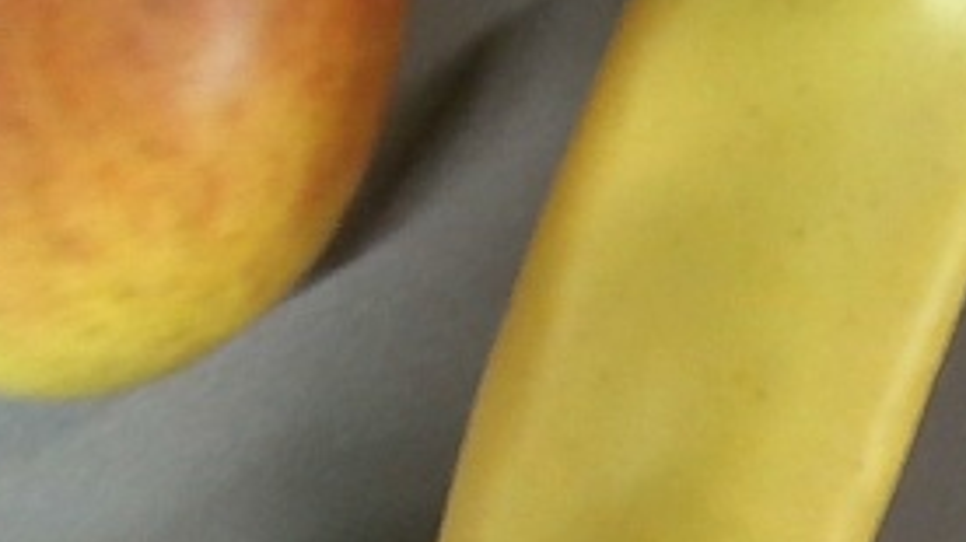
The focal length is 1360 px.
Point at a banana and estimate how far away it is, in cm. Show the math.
Pixel: (775, 197)
Edge pixels: (478, 398), (891, 494)
Span in the image = √((891 − 478)² + (494 − 398)²) = 424 px
Physical span ≈ 3.4 cm
Distance from the camera = focal length × physical span / span in the image = 1360 × 3.4 / 424 = 10.9 cm
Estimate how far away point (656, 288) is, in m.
0.102
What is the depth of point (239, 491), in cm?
15.9
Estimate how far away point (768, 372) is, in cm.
10.3
